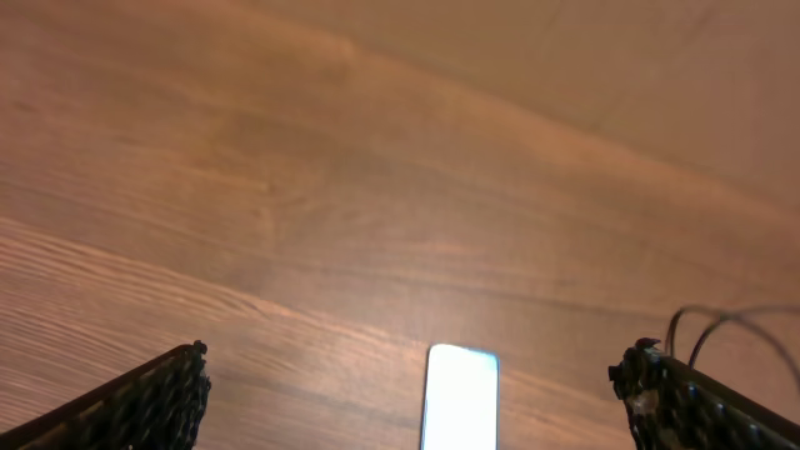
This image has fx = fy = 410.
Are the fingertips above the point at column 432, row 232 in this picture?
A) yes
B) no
B
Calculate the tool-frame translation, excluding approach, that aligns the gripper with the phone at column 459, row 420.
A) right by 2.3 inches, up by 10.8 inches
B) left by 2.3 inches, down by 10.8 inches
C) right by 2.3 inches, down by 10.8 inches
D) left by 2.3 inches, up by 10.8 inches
C
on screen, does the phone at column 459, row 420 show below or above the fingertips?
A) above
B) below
B
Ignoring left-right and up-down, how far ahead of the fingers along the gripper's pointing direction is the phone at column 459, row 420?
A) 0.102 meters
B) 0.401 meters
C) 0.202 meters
C
